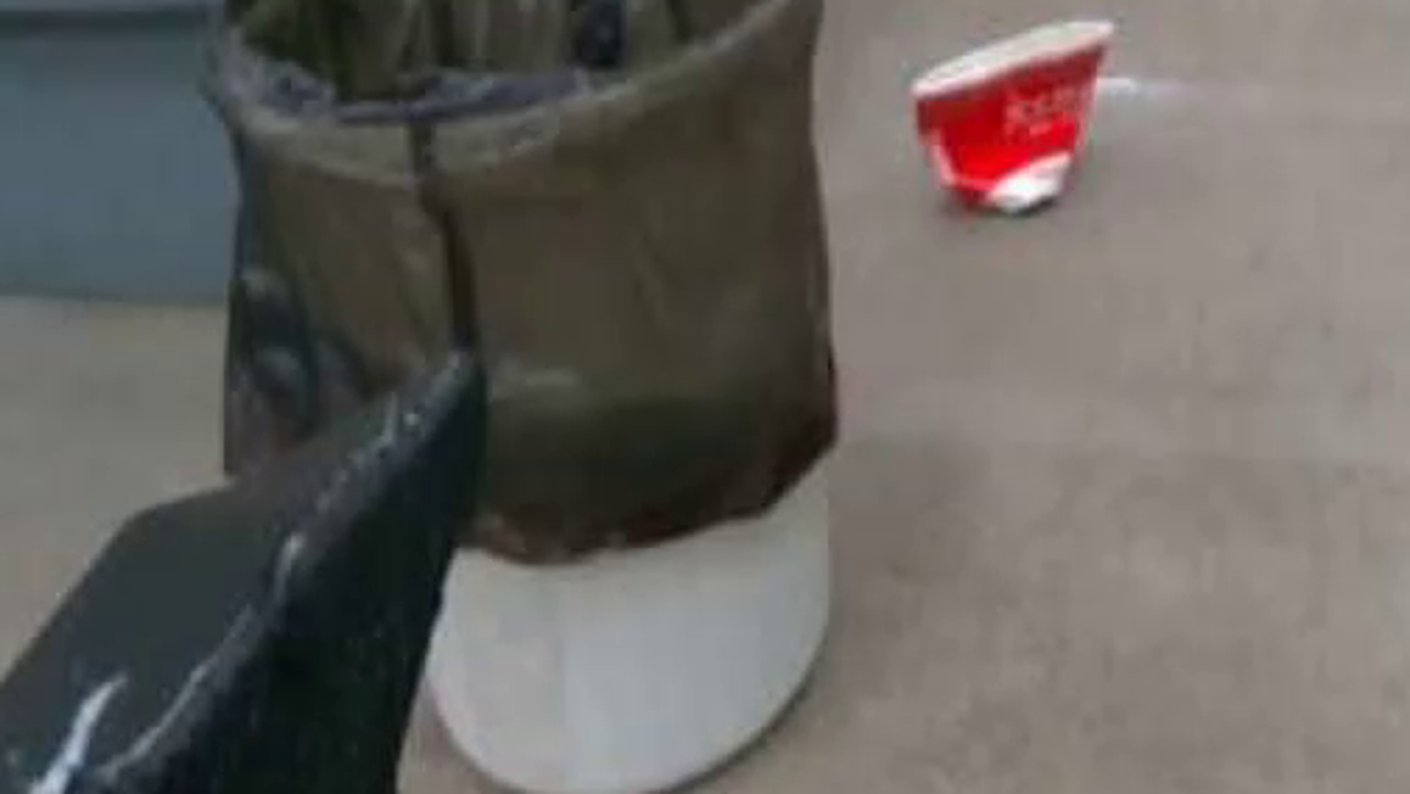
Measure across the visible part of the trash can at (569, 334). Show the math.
Actual size ≈ 23.1 cm
Edges: (226, 344), (828, 327)
Size in the image = √((828 − 226)² + (344 − 327)²) = 602 px
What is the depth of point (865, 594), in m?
0.669
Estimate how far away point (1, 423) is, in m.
0.863
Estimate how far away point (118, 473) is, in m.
0.812
